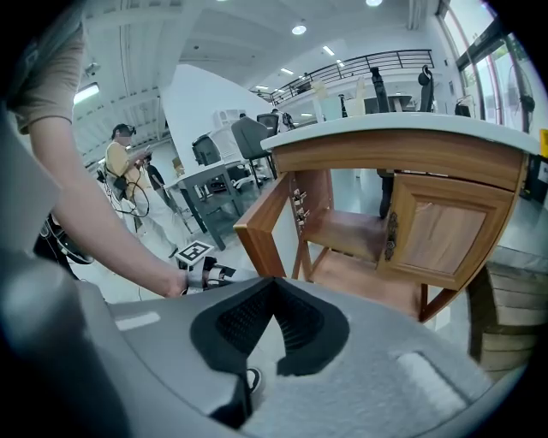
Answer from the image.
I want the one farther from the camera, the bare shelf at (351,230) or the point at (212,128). The point at (212,128) lies farther out.
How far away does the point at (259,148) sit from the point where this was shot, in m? It's roughly 1.24 metres from the lens.
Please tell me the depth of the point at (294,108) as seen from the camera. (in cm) It's about 522 centimetres away.
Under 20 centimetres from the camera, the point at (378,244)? No.
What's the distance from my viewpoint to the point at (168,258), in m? 1.30 metres from the camera.
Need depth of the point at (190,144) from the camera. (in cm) It's roughly 210 centimetres from the lens.
